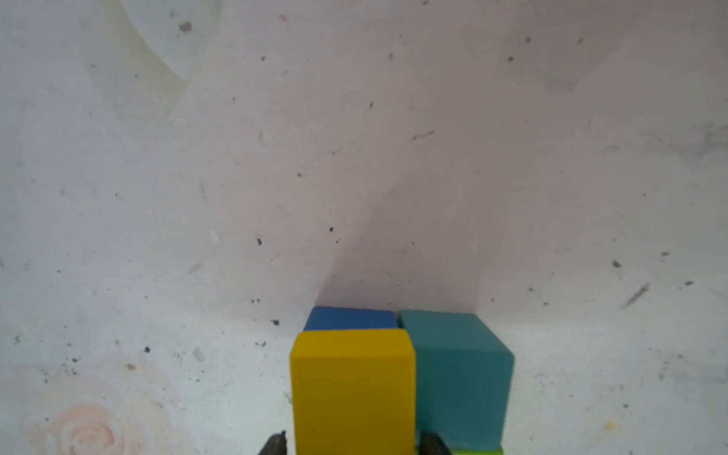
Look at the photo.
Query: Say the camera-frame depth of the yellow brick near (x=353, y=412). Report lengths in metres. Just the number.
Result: 0.075
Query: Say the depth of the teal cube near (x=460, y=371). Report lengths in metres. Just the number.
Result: 0.089
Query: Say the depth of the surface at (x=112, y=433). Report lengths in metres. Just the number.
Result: 0.121
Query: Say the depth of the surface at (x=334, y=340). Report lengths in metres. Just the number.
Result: 0.082
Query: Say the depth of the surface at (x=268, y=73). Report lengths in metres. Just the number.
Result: 0.110
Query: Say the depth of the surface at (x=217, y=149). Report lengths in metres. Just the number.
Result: 0.112
